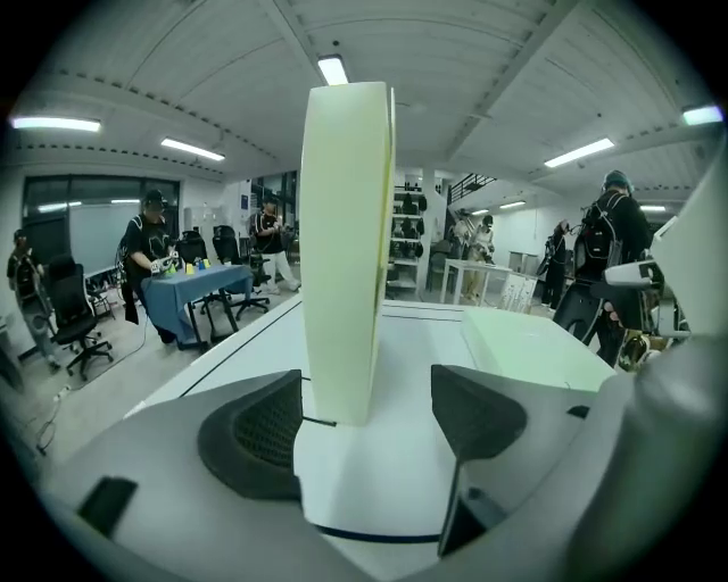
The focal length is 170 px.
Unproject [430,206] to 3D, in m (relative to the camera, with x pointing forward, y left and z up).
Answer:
(3.144, -1.293, 1.587)

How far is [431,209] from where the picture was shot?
310.9 cm

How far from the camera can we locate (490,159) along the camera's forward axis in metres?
2.537

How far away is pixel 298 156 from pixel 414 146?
2399 millimetres

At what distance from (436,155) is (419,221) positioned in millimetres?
1588

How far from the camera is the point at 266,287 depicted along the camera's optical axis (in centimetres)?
284.5

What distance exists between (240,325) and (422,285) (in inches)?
123.19

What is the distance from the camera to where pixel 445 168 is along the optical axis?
2.932m

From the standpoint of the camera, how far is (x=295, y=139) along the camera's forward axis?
2.388 meters

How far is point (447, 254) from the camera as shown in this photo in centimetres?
353.9

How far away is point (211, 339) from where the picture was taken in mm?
1350

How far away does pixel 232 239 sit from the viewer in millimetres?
1611

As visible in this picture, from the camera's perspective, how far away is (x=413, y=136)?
2.400 meters

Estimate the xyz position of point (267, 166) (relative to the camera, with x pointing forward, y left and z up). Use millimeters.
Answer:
(3189, 2269, 2759)

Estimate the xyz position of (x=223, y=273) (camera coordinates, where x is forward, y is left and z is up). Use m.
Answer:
(1.150, 1.146, 0.097)
